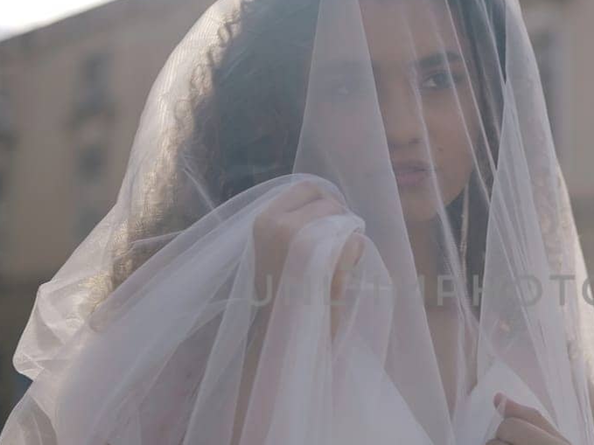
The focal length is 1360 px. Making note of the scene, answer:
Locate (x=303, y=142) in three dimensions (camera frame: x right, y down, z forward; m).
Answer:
(0.01, -0.10, 1.65)

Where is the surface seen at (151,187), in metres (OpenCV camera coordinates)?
(-0.19, -0.04, 1.79)

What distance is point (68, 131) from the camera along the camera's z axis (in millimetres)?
28410

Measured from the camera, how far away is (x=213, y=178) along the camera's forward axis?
1726 millimetres

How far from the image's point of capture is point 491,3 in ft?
6.14

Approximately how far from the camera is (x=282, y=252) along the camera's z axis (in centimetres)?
149

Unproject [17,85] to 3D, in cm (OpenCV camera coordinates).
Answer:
(-589, -289, 2987)

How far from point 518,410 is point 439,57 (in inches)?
18.6

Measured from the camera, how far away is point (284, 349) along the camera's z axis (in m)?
1.48

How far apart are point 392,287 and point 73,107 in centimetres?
2717

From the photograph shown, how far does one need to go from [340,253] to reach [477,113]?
414 millimetres

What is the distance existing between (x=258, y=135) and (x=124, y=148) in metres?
25.0

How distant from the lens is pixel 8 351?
30673 mm

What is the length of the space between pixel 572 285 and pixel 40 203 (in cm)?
2789

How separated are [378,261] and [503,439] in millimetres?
248

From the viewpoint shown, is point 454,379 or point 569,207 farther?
point 569,207

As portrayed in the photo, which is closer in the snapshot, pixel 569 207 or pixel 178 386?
pixel 178 386

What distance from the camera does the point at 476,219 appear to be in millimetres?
1862

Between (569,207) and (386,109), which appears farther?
(569,207)

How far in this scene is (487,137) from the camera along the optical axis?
1.85 meters

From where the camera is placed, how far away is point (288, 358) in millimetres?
1474
